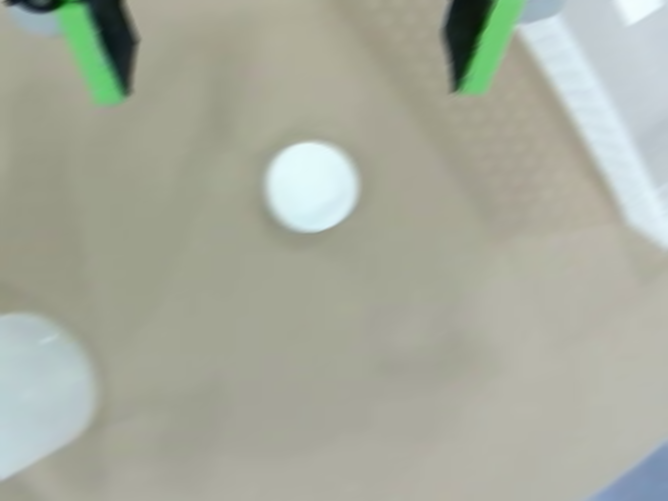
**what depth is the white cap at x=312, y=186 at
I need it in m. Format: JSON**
{"answer_m": 0.343}

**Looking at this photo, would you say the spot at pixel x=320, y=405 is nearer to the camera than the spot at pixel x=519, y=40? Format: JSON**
{"answer": false}

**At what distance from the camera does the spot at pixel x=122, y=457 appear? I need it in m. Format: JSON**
{"answer_m": 0.391}

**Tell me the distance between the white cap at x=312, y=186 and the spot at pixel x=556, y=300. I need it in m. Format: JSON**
{"answer_m": 0.182}

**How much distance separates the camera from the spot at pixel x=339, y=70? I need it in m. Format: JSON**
{"answer_m": 0.335}

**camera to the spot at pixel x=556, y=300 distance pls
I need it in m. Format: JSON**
{"answer_m": 0.369}

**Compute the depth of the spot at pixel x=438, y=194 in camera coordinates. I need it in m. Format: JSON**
{"answer_m": 0.353}

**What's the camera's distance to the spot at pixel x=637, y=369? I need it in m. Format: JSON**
{"answer_m": 0.382}

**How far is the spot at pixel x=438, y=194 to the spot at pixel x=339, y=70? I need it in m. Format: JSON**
{"answer_m": 0.098}

